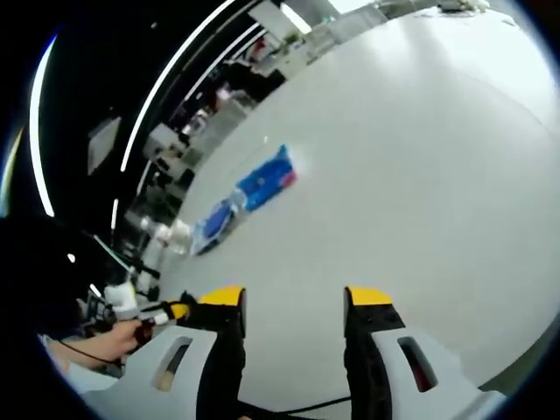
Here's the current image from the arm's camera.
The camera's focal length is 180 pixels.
Tell me how far it is between the point at (355, 143) and the point at (351, 208).
a. 58 mm b. 108 mm
b.
Camera-wise, the point at (355, 143) or the point at (342, 340), which is closer?
a. the point at (342, 340) b. the point at (355, 143)
a.
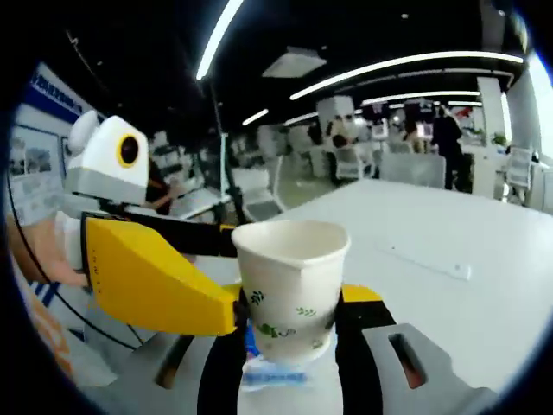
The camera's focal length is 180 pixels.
Tell me how far it is between the point at (263, 261) and the point at (312, 53).
a. 3540 mm b. 7329 mm c. 5094 mm
a.
Camera-wise, the point at (325, 58) or the point at (287, 176), which is closer?
a. the point at (287, 176) b. the point at (325, 58)
b.
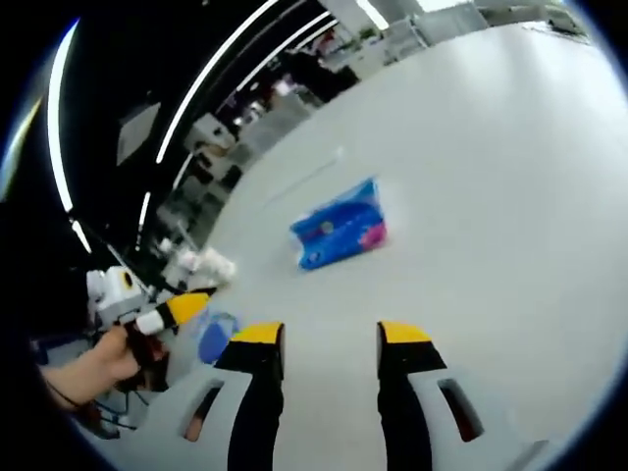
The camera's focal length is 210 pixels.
Tell me how far it is between the point at (365, 69) and the point at (368, 74).
a. 181 mm b. 85 mm
b.
Camera-wise, the point at (365, 69) or the point at (397, 286), which is closer?
a. the point at (397, 286) b. the point at (365, 69)
a.
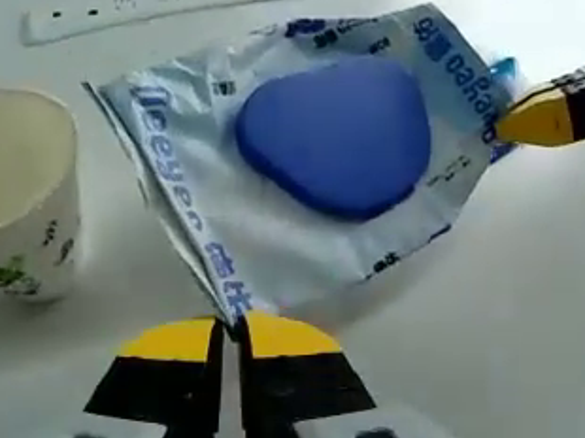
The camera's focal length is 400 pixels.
Tell me how far it is between the point at (285, 321) and the point at (51, 80).
a. 231 mm b. 760 mm c. 419 mm d. 127 mm
a.
Camera-wise, the point at (161, 270) or the point at (416, 50), which is closer?
a. the point at (416, 50) b. the point at (161, 270)
b.
